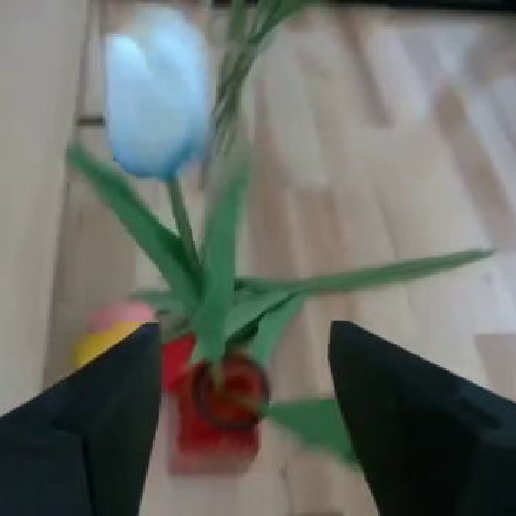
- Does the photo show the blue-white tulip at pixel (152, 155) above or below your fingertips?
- Above
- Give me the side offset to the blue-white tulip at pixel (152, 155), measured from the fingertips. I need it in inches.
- Left 1 in
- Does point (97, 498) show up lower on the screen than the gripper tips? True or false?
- True
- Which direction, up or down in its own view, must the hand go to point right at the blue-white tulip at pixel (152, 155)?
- Up
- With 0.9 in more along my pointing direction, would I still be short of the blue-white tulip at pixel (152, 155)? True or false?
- True
